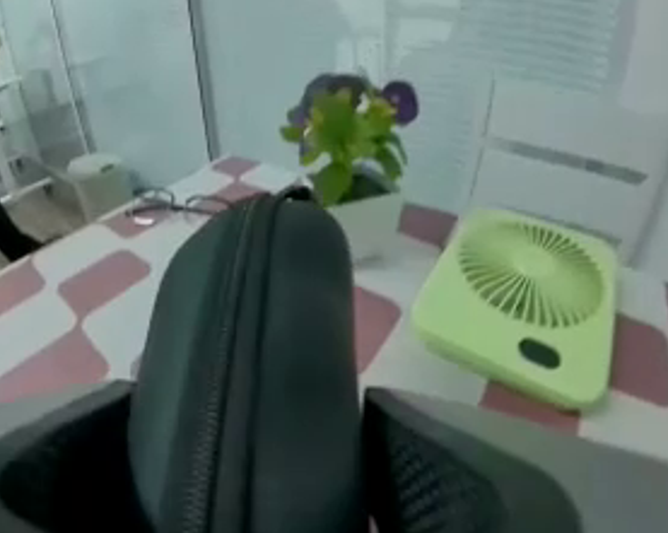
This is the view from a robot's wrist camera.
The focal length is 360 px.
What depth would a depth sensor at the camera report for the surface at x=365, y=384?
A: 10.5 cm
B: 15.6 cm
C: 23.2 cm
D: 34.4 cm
C: 23.2 cm
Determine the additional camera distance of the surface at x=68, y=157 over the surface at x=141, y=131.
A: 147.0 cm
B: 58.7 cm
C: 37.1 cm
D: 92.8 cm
B: 58.7 cm
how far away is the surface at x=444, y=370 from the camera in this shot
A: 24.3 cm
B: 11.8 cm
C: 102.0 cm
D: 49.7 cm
A: 24.3 cm
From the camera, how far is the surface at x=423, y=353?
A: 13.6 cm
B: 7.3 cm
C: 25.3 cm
C: 25.3 cm
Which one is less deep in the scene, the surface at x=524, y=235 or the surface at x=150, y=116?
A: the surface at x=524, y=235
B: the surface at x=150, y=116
A: the surface at x=524, y=235
